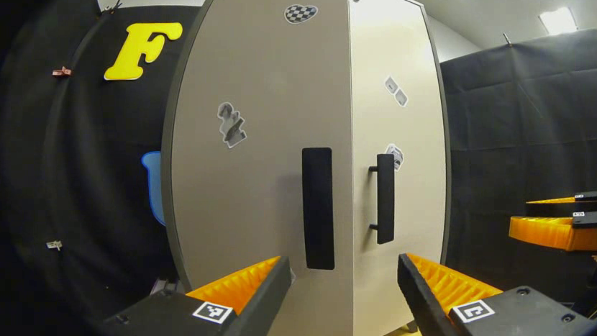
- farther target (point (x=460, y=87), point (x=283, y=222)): Point (x=460, y=87).
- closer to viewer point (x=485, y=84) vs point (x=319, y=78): Point (x=319, y=78).
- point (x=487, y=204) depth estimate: 0.844 m.
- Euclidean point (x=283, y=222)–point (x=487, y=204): 1.120 m.
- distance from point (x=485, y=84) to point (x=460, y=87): 0.159 m.
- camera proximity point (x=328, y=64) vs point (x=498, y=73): Point (x=328, y=64).
